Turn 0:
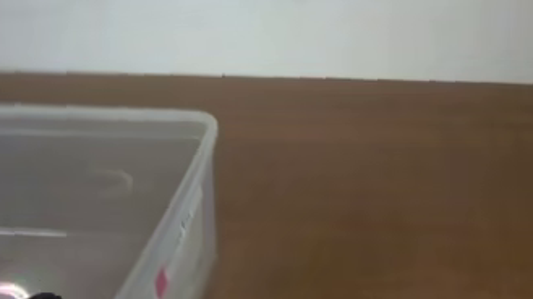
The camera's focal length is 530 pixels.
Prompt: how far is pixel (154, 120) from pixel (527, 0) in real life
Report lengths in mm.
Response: 432

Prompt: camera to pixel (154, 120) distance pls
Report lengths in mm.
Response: 337

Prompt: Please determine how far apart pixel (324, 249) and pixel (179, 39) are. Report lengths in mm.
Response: 364

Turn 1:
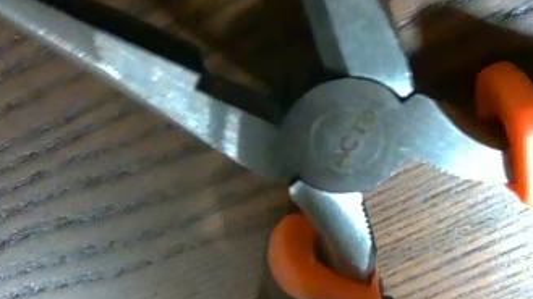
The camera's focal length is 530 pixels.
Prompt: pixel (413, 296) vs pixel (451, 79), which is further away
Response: pixel (413, 296)

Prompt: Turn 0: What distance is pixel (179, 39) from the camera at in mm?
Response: 635

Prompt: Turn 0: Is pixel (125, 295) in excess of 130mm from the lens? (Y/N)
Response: Y.

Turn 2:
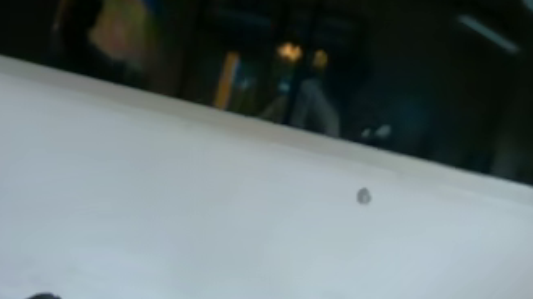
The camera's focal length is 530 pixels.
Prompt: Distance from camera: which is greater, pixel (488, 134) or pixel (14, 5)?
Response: pixel (14, 5)

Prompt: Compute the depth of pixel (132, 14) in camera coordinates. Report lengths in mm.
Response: 746

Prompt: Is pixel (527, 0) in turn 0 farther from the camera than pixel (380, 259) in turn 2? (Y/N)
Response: N.

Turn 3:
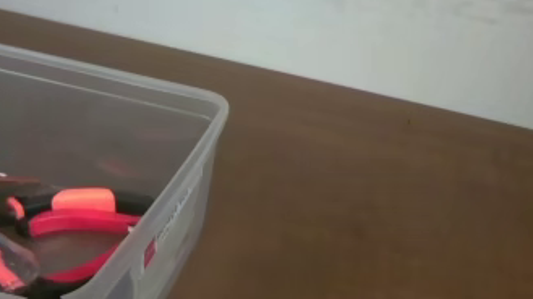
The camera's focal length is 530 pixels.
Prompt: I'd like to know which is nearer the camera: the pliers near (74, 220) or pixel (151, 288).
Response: pixel (151, 288)

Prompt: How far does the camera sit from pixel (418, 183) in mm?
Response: 457

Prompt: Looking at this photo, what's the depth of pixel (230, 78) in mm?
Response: 598

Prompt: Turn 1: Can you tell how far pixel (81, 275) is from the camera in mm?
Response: 94

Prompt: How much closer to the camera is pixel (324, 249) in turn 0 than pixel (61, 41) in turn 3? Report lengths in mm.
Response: 258

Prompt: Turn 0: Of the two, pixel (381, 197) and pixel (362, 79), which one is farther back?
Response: pixel (362, 79)

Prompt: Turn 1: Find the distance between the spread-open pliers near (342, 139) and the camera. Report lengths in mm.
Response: 65

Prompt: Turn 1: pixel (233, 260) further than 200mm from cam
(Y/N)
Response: N.

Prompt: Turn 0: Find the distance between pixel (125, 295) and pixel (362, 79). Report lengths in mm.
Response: 465

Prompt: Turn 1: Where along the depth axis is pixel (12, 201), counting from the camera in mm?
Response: 87

